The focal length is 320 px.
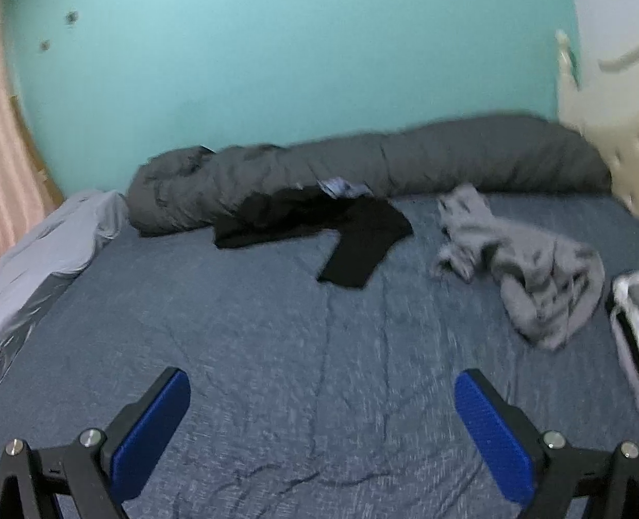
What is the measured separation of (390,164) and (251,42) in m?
0.754

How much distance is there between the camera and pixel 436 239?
764mm

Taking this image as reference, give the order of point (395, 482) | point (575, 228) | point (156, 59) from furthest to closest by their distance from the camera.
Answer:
point (156, 59), point (575, 228), point (395, 482)

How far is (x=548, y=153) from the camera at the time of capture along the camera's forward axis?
0.755 metres

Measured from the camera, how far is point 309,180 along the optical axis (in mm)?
946

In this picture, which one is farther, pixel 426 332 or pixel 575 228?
pixel 575 228

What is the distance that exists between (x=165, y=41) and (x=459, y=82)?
4.035 feet

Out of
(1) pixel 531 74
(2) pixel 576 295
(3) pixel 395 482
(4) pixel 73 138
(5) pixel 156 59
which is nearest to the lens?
(3) pixel 395 482

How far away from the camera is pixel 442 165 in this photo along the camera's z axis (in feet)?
2.868

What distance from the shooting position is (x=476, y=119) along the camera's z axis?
98.5 centimetres

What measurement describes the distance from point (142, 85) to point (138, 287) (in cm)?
96.6

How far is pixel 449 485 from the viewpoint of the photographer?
317 millimetres

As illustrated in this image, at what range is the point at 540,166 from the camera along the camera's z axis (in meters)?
0.769

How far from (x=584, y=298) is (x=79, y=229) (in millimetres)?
1722

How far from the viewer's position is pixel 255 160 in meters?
1.041

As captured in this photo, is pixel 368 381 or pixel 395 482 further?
pixel 368 381

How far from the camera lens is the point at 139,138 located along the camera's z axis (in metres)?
1.268

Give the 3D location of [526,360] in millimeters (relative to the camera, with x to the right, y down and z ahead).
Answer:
(358, 168, 439)

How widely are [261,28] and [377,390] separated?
1266 mm

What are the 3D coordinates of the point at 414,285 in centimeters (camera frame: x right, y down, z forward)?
(20.2, 5.5, 65.1)

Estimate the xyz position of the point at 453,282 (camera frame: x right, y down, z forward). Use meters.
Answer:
(0.286, 0.046, 0.634)

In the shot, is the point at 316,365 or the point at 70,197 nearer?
the point at 316,365

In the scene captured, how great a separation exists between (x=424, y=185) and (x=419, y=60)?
1.826ft
